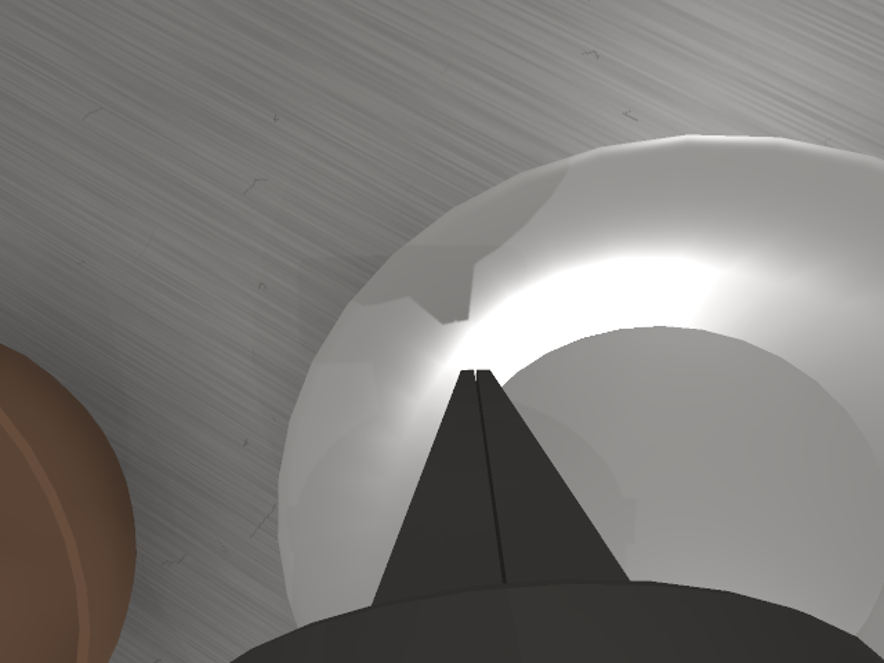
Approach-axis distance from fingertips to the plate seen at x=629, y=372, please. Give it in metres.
Around 0.008 metres forward.
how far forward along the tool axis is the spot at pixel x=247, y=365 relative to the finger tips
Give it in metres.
Something like 0.033 metres.
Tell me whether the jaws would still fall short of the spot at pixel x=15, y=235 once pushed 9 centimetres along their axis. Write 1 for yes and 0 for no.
0
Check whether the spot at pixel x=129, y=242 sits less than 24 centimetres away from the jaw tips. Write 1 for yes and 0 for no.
1
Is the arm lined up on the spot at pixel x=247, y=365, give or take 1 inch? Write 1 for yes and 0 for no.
0
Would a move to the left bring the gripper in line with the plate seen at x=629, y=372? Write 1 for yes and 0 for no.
0
